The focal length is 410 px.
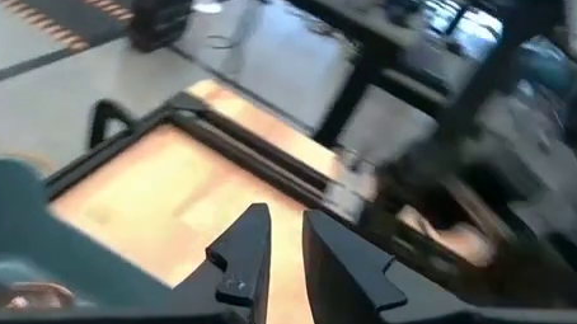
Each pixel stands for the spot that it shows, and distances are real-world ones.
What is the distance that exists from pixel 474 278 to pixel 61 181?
1.919 ft

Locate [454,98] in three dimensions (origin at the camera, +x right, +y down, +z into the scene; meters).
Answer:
(0.207, -0.080, 0.532)

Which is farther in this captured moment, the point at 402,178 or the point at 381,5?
the point at 381,5

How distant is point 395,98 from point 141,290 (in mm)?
921

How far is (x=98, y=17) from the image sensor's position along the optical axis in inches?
98.02

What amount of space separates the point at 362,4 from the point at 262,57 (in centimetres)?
191.2

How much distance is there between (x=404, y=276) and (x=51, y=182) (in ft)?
1.57

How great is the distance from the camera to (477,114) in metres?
0.51

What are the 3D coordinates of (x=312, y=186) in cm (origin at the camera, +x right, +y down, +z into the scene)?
(3.5, 3.8, 65.1)

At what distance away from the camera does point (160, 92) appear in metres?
2.19

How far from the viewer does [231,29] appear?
3.09 m

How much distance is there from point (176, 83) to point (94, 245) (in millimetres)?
2077

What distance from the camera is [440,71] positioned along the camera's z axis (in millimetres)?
1089

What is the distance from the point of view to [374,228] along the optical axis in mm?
620

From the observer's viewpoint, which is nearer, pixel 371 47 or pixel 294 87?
pixel 371 47

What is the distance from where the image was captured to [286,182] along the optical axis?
2.081 feet

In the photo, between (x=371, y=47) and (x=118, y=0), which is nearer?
(x=371, y=47)

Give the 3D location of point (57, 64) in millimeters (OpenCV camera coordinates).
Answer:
(-1177, -500, 2000)

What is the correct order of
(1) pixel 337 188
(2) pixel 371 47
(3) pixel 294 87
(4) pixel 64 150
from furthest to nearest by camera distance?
1. (3) pixel 294 87
2. (4) pixel 64 150
3. (2) pixel 371 47
4. (1) pixel 337 188

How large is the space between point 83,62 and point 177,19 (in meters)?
0.73

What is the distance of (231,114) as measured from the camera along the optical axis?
71.6cm

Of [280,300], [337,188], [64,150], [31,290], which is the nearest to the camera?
[31,290]

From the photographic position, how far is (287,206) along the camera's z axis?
0.62 m
